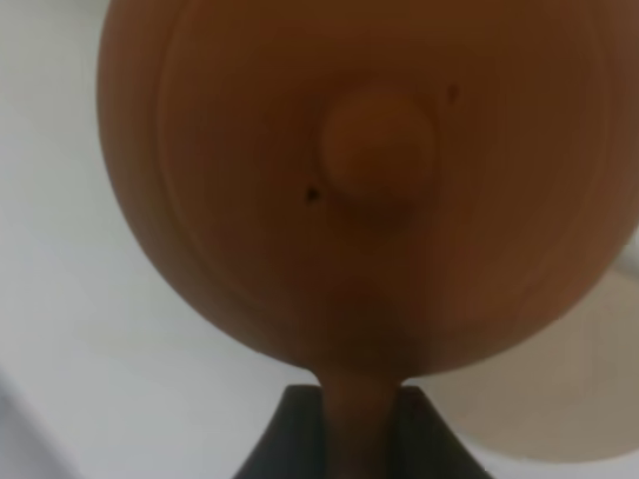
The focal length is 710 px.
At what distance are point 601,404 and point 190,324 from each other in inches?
6.03

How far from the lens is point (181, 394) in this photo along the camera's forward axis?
29.6cm

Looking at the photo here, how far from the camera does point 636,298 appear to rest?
0.741 feet

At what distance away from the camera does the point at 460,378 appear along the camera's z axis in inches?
10.22

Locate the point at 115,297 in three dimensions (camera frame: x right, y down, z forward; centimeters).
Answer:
(-7.6, 2.2, 27.2)

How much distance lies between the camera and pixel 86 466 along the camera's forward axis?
33.4cm

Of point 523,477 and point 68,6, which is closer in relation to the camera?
point 68,6

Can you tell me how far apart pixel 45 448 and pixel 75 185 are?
148 mm

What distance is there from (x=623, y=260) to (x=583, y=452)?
0.308 feet

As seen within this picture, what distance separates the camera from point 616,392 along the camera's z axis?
0.251 m

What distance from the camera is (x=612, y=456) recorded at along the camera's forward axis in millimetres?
274

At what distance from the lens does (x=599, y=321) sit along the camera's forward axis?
233mm

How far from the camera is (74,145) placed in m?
0.236

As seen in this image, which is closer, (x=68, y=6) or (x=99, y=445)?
(x=68, y=6)

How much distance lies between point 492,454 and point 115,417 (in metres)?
0.157

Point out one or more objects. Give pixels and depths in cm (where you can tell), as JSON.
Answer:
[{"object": "brown teapot", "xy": [380, 157]}, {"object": "white table", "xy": [52, 297], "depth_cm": 27.4}, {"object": "beige plate", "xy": [617, 378], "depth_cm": 24.6}]

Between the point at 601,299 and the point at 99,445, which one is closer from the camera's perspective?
the point at 601,299

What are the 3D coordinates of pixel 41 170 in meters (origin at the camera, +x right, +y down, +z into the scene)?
(-0.093, -0.023, 0.242)
